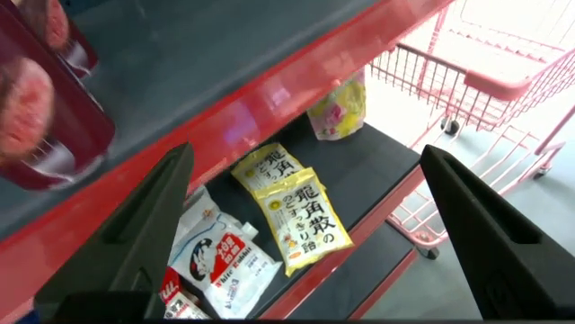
Query: Point to the green-and-yellow pouch.
Result: (337, 113)
Query: Give the pixel coordinates of a white candy bag.
Result: (220, 261)
